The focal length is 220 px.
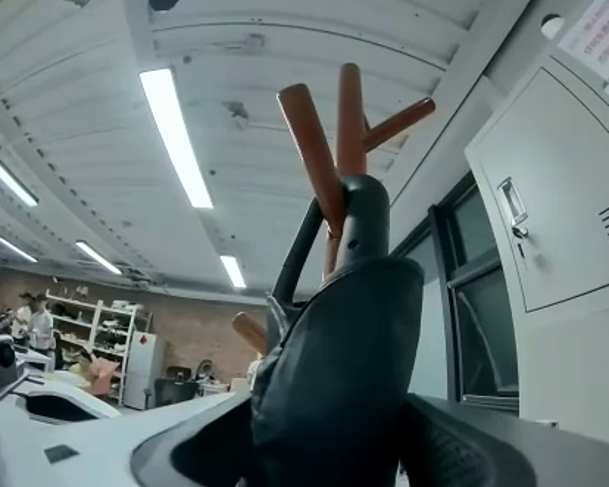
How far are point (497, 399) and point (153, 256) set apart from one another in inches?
188.99

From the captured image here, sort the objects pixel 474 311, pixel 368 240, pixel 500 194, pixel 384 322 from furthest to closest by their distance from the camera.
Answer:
pixel 474 311 → pixel 500 194 → pixel 368 240 → pixel 384 322

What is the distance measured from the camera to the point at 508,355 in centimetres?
86.6

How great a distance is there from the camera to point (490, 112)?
0.928 metres

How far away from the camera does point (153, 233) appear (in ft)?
9.939

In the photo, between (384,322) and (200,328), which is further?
(200,328)

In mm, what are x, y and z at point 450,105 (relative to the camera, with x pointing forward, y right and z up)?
(1141, 870, 900)

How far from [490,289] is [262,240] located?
263.1 cm

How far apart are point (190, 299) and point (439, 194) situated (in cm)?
470.5

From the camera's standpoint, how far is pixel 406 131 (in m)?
1.544

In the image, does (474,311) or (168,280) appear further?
(168,280)

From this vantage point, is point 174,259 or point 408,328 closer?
point 408,328

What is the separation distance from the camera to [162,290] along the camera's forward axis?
4.225 meters

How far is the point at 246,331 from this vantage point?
0.534 ft

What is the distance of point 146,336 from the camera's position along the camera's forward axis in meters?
3.586

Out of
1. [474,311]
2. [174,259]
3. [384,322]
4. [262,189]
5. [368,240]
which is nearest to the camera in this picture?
[384,322]

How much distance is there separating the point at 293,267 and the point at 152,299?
5.347 metres

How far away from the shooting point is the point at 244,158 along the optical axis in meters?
1.927

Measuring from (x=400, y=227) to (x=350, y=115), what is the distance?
6.774ft

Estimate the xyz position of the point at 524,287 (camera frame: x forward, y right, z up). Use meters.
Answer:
(0.279, 0.386, -0.061)

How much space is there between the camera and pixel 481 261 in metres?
1.081

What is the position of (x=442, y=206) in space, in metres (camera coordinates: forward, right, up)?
(1.668, 1.130, 0.342)

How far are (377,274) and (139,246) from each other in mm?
4337
